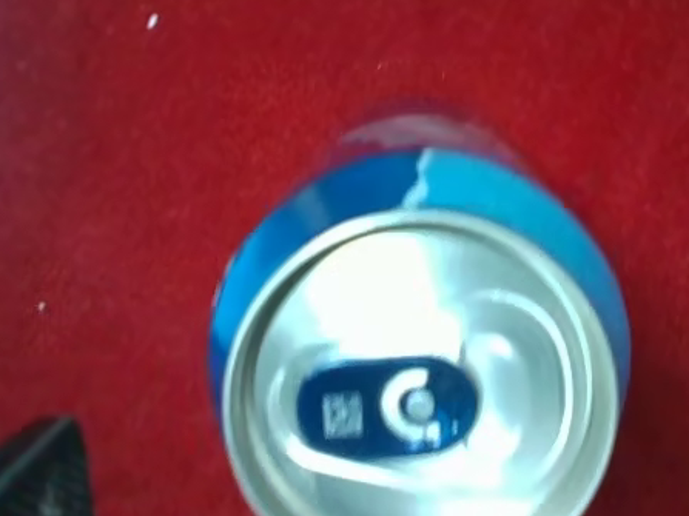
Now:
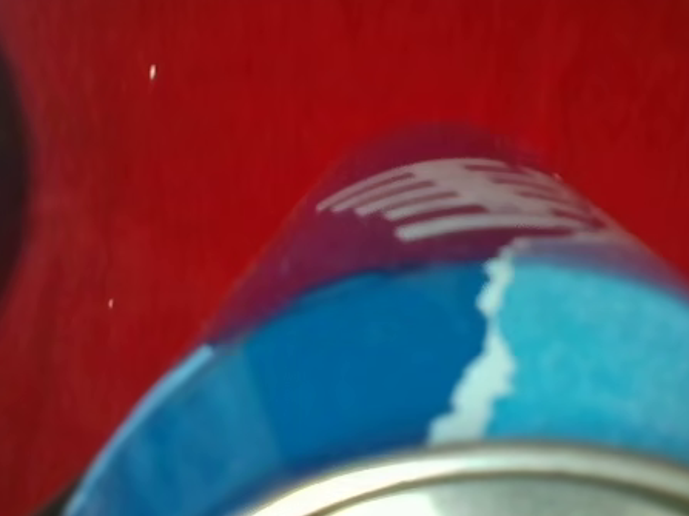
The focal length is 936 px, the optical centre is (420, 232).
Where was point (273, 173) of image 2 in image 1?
[284, 184]
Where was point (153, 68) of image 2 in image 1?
[154, 16]
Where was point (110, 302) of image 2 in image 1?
[40, 305]
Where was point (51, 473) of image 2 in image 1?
out of view
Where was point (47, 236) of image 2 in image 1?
out of view
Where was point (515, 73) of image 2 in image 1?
[621, 125]
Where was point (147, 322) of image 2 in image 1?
[85, 335]
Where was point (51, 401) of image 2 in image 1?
out of view
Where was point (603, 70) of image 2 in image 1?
out of view
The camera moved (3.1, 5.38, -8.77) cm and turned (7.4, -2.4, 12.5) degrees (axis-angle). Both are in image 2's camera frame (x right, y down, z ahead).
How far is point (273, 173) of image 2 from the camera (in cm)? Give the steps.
In image 1: (284, 184)
Lens distortion: small
With the camera's turn undone = (284, 184) rotated by (-7.4, 2.4, -12.5) degrees = (329, 330)
Parallax in y = 330 - 173 = 157 px
Pixels from centre = 330 - 232 = 98 px
Depth = (focal length * move down - pixels from centre * move ahead) / parallax = (936 * 5.38 - 98 * (-8.77)) / 157 = (5035.68 - (-859.46)) / 157 = 5895.14 / 157 = 37.5 cm
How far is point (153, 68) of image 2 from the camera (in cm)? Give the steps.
In image 1: (154, 16)
Lens distortion: small
With the camera's turn undone = (154, 16) rotated by (-7.4, 2.4, -12.5) degrees = (174, 197)
Parallax in y = 197 - 68 = 129 px
Pixels from centre = 197 - 232 = -35 px
Depth = (focal length * move down - pixels from centre * move ahead) / parallax = (936 * 5.38 - (-35) * (-8.77)) / 129 = (5035.68 - 306.95) / 129 = 4728.73 / 129 = 36.7 cm
